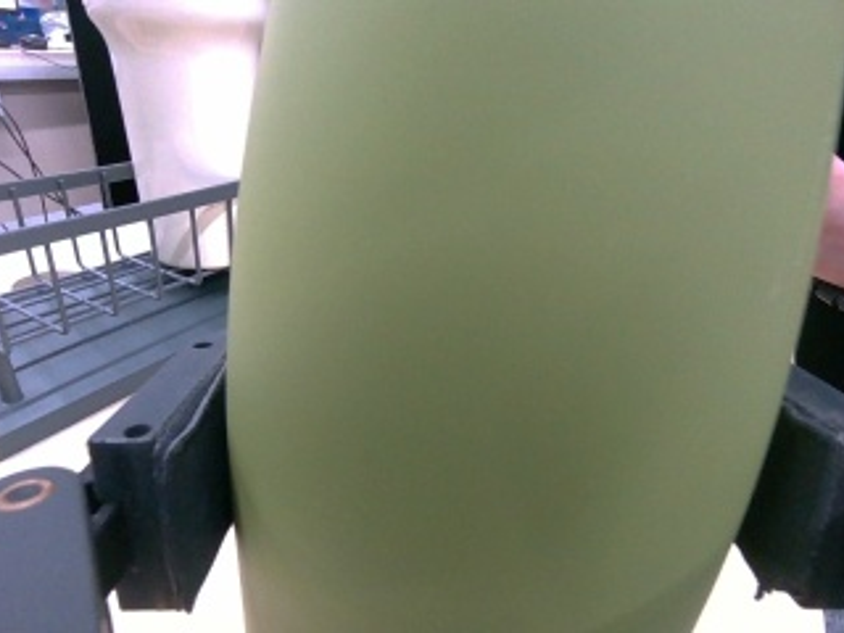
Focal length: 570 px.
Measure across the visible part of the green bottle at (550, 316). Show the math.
Actual size ≈ 6.6 cm
Edge pixels: (230, 316), (800, 316)
Size in the image = 800 - 230 = 570 px
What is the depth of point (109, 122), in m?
1.385
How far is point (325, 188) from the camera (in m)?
0.056
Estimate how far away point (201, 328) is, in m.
0.356
